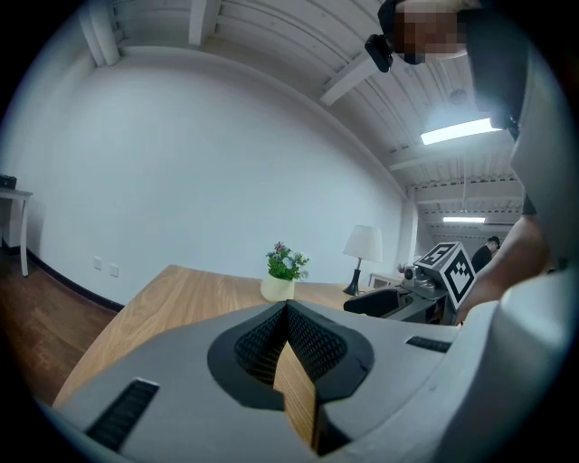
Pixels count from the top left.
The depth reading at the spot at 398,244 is 2.3 m.
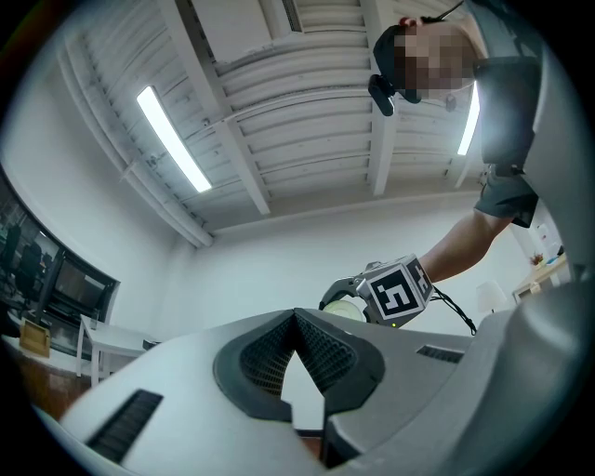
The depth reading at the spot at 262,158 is 1.5 m.
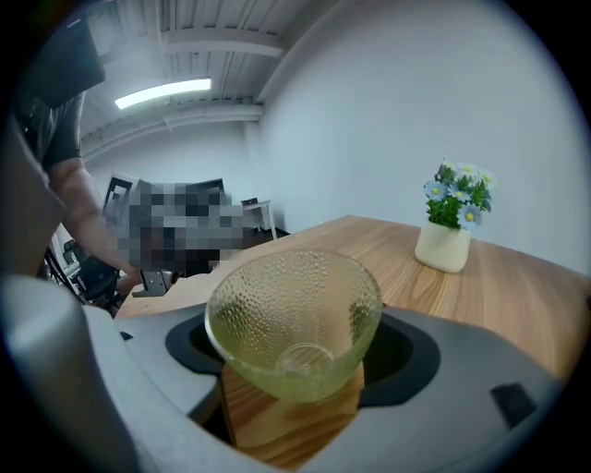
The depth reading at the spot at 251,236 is 2.7 m.
